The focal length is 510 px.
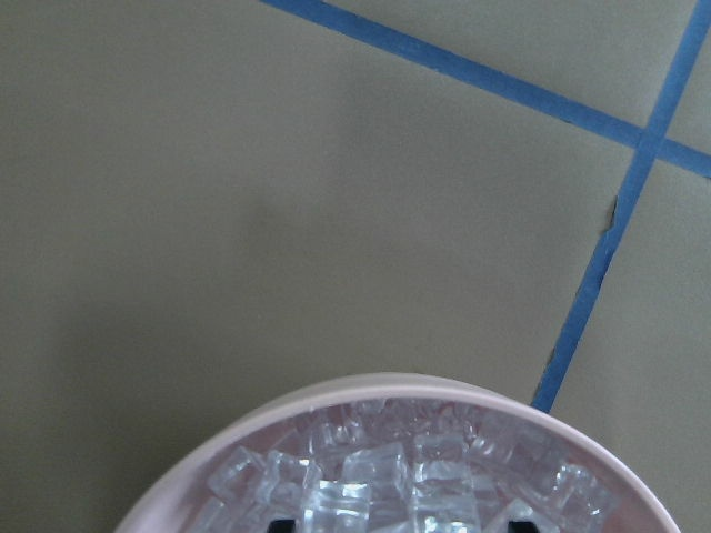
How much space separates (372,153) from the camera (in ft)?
0.780

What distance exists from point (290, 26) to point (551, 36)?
119mm

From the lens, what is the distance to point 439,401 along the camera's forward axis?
0.597ft

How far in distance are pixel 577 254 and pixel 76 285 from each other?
0.775 ft

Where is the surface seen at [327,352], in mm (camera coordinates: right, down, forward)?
(-14, 42, 245)

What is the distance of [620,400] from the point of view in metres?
0.252

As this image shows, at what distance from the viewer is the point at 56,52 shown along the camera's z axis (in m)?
0.229

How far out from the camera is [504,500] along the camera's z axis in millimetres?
181

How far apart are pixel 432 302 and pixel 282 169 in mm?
94

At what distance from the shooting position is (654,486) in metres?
0.257

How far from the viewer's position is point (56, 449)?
0.806ft

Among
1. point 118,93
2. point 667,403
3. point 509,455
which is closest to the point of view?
point 509,455

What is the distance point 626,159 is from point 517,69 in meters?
0.067

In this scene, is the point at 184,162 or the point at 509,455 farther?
the point at 184,162

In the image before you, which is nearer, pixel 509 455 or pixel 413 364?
pixel 509 455

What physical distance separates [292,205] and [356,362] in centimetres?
8.0

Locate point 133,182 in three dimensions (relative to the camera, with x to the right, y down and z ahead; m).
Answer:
(-0.102, -0.038, 0.236)

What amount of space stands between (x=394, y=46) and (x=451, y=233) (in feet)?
0.294

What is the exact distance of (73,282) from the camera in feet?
0.784

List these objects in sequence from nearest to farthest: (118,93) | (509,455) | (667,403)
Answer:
(509,455), (118,93), (667,403)

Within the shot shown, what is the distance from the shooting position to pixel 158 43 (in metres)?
0.230

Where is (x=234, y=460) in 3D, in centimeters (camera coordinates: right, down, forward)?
(-4.5, 7.3, 19.2)
